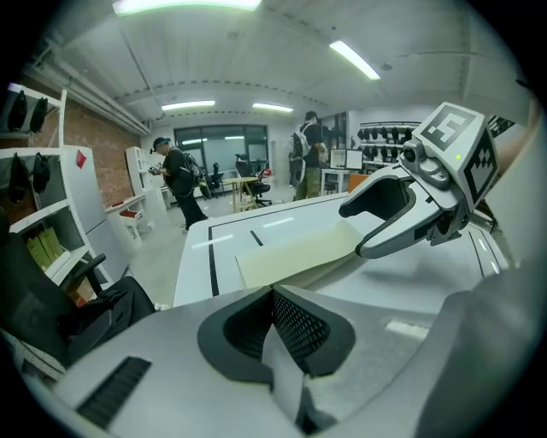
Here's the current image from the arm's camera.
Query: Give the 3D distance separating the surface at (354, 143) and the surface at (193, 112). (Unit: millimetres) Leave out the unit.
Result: 5043
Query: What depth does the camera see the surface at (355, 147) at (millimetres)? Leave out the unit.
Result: 2910
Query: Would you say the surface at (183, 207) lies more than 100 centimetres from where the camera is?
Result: yep
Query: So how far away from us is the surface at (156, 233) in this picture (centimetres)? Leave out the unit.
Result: 198.2
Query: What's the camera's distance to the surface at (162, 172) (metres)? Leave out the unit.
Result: 1.302
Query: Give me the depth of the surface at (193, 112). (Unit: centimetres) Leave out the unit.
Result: 308.6
